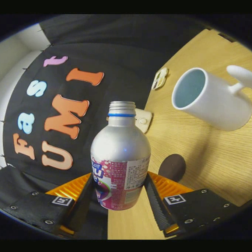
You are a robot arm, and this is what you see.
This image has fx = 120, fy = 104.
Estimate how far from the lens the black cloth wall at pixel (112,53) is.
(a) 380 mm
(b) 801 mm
b
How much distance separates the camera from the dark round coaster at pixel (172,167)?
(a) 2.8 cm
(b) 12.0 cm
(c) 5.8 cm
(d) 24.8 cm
d
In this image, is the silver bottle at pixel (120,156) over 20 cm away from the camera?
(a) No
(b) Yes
a
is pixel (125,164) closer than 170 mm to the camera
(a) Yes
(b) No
a
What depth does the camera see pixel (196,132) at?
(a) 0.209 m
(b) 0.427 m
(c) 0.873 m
a
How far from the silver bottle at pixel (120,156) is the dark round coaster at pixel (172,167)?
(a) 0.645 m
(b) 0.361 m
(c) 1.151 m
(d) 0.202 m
d
